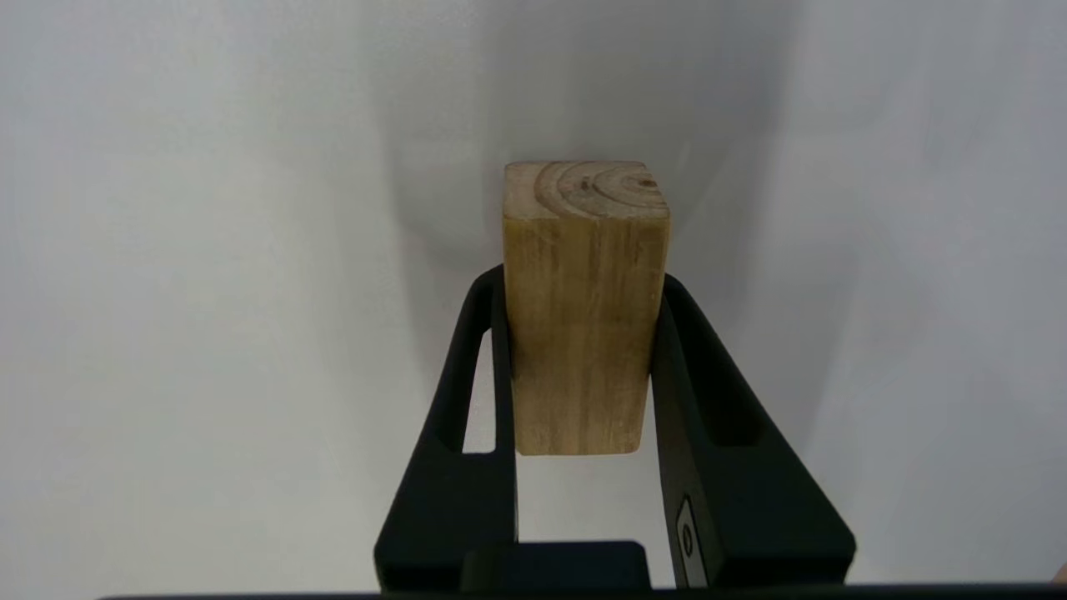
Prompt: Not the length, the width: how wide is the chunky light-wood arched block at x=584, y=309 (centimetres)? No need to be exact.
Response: Somewhere near 3 cm.

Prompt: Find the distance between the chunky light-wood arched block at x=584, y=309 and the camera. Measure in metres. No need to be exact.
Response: 0.10 m from the camera.

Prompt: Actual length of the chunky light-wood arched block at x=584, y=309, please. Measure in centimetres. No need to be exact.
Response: Looks like 6 cm.

